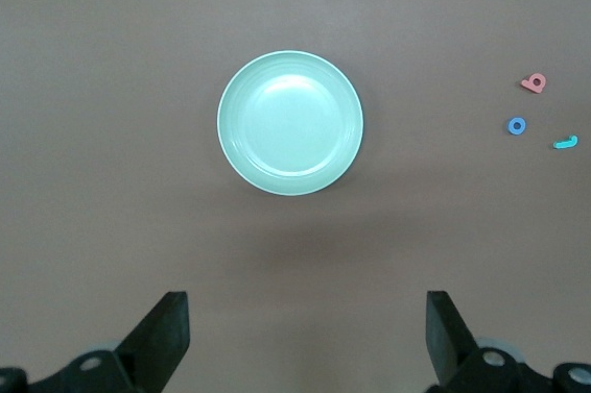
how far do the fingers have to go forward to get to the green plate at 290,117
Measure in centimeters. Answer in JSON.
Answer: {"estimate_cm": 41.0}
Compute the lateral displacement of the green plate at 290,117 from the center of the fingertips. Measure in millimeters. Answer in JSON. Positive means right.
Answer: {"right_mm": -51}
